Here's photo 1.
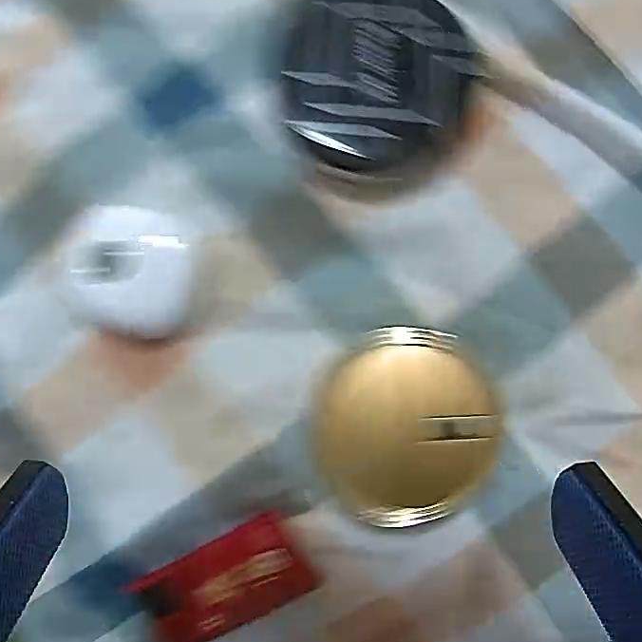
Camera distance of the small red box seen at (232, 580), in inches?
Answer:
8.0 in
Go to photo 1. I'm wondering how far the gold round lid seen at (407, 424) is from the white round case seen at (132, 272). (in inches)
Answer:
4.5 in
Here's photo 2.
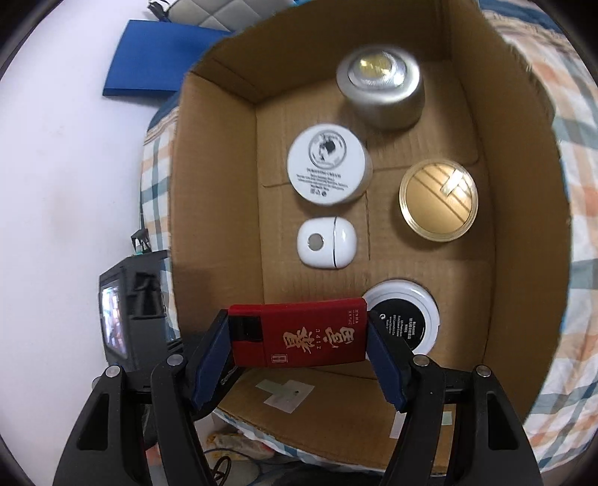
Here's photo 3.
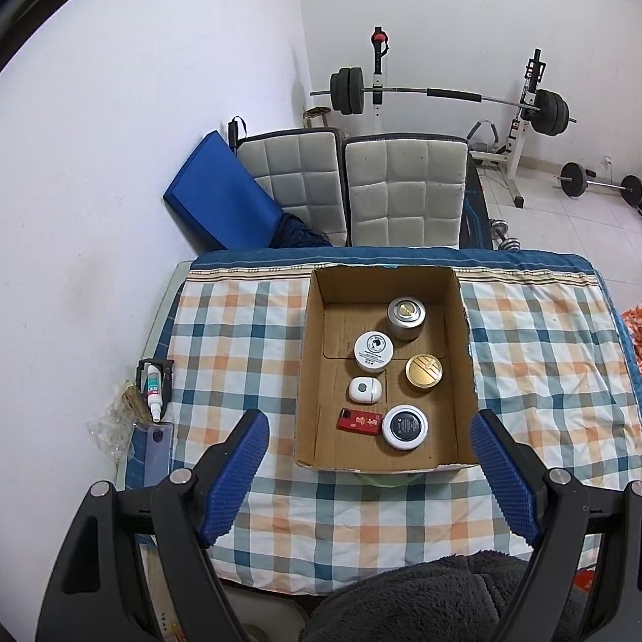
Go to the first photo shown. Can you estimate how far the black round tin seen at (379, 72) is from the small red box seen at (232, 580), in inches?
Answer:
7.7 in
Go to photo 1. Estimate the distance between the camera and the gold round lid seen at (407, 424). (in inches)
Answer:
7.4 in
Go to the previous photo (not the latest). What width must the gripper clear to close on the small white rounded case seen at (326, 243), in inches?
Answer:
2.2 in
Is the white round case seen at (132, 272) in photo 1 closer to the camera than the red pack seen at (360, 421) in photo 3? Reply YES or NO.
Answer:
YES
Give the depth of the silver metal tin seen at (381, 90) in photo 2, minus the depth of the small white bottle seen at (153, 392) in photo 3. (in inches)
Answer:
-15.7 in
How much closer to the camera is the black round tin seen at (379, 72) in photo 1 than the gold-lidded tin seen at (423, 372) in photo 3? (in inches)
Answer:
13.0 in
